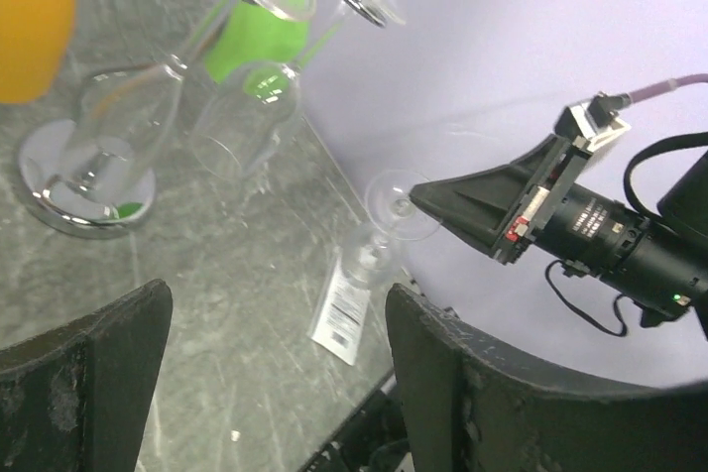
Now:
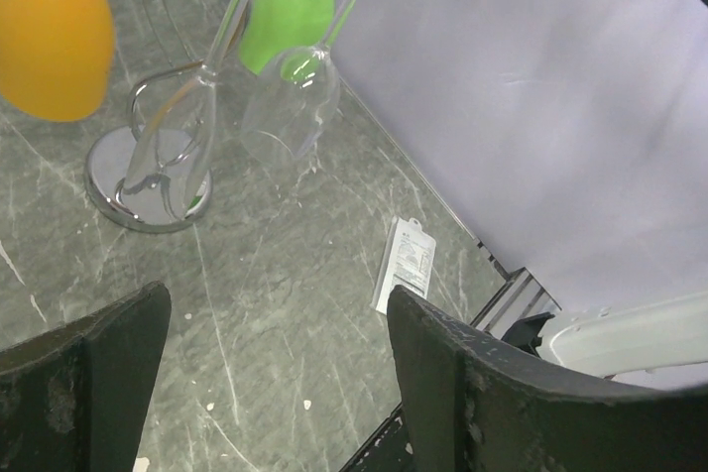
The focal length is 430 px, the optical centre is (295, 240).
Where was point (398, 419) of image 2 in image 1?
[325, 454]
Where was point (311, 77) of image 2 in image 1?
[277, 94]
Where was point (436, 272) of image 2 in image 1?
[372, 305]
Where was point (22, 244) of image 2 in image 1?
out of view
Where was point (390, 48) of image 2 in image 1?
[346, 82]
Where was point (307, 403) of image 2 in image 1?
[236, 434]
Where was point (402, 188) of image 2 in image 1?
[345, 220]
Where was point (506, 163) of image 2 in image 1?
hidden
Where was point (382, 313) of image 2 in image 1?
[317, 342]
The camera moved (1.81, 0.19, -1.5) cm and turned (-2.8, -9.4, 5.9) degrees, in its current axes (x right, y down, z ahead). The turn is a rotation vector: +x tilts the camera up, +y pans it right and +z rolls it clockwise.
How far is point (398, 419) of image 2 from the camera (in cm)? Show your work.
In image 1: (325, 454)
Lens distortion: small
With the camera's turn undone = (325, 454) rotated by (2.8, 9.4, -5.9) degrees = (417, 426)
Parallax in x = 417 − 398 = 19 px
Pixels from centre = 417 − 295 = 122 px
Depth = (focal length × move right − pixels from centre × move ahead) ÷ parallax = (430 × 1.81 − 122 × (-1.5)) ÷ 19 = (778.3 − (-183)) ÷ 19 = 961.3 ÷ 19 = 50.6 cm
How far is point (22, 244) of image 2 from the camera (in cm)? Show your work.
In image 1: out of view, so can't triangulate
Depth by eye ≈ 41.7 cm
